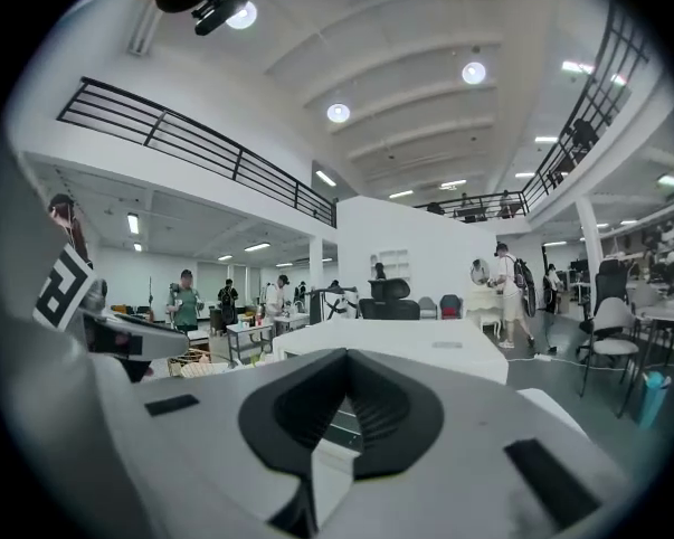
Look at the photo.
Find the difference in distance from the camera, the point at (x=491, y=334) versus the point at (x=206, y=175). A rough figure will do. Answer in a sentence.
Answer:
The additional distance from the camera to the point at (x=491, y=334), beyond the point at (x=206, y=175), is 0.5 metres.
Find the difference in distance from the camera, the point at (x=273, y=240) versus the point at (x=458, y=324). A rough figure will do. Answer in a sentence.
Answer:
The additional distance from the camera to the point at (x=273, y=240), beyond the point at (x=458, y=324), is 4.7 metres.
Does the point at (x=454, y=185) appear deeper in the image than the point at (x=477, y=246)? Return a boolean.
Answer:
true
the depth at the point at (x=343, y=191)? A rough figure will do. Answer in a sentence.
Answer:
The picture puts the point at (x=343, y=191) at a depth of 7.1 metres.
